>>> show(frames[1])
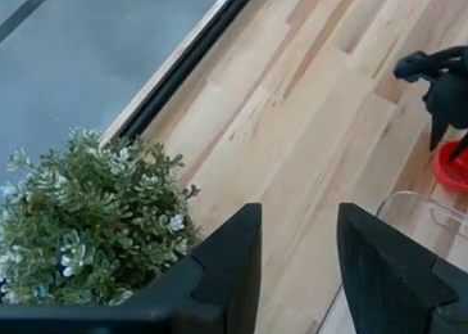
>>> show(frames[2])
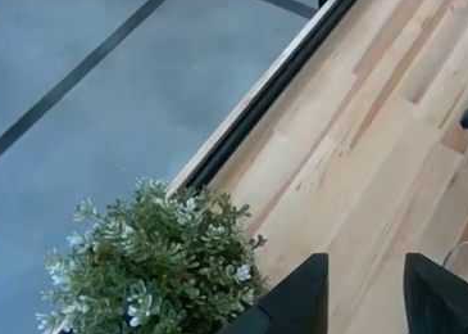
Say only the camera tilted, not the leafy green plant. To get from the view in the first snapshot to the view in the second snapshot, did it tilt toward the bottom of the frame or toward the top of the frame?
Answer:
Toward the top of the frame
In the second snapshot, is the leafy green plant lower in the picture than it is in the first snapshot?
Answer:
Yes
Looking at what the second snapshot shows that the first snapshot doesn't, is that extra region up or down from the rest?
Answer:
Up
